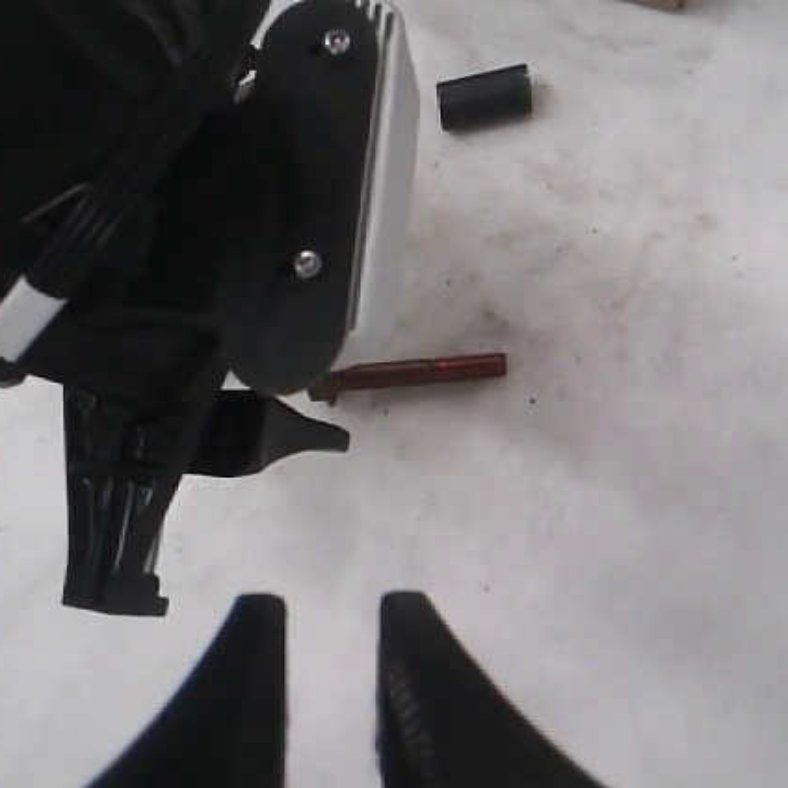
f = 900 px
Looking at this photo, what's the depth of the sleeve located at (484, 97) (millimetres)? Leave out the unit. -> 335
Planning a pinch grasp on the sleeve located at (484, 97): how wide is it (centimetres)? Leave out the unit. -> 1.8
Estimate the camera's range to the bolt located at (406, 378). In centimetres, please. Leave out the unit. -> 33.2
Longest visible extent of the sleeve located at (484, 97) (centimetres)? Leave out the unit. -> 3.4
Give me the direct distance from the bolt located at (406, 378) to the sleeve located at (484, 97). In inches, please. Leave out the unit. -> 4.2
